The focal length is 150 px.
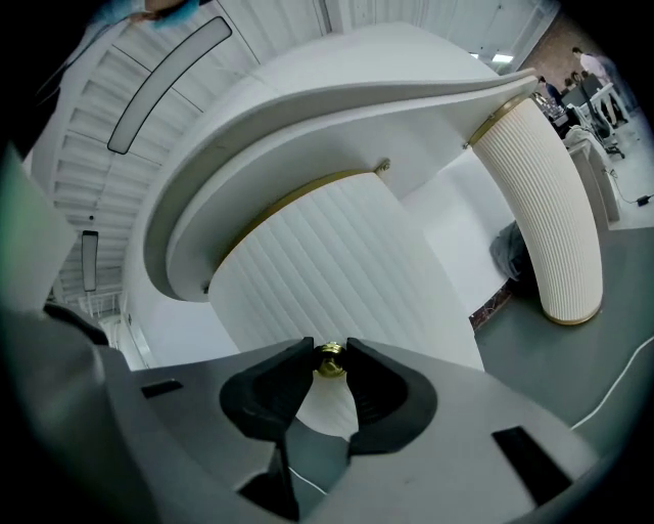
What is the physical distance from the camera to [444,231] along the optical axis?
59.1cm

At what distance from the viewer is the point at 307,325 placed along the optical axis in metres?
0.114

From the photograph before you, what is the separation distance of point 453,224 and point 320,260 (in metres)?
0.760

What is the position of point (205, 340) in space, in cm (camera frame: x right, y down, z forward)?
(-87.4, 56.6, 86.7)

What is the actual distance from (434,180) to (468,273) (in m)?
0.461

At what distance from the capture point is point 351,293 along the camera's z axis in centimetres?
11.4

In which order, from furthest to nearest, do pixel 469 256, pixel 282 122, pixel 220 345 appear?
pixel 220 345, pixel 469 256, pixel 282 122

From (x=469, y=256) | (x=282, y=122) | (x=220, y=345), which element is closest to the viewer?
(x=282, y=122)

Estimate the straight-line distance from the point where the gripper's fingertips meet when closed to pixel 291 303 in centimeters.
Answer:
3.1

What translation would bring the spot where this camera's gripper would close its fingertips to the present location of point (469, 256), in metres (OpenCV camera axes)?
(0.666, -0.076, 0.463)

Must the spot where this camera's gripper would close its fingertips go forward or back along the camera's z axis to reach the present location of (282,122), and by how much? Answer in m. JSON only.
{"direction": "back", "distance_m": 0.025}

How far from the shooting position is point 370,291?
4.53 inches

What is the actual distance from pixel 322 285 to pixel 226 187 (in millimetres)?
101

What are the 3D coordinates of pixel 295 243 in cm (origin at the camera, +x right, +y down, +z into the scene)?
(-2.5, -1.4, 11.7)

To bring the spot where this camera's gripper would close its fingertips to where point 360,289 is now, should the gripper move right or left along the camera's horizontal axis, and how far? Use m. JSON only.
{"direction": "right", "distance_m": 0.032}

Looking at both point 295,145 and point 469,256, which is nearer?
point 295,145

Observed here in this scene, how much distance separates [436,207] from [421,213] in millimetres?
84

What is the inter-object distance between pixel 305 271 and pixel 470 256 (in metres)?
0.820

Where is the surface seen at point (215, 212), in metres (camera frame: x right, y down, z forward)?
(-0.091, -0.040, 0.106)

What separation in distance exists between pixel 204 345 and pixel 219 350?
157 millimetres

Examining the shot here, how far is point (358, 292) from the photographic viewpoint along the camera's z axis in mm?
114

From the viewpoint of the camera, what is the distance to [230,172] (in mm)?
86

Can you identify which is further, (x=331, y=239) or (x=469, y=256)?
(x=469, y=256)

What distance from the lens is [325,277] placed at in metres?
0.114

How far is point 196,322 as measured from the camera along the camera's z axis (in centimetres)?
87.7

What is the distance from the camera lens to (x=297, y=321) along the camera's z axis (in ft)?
0.378
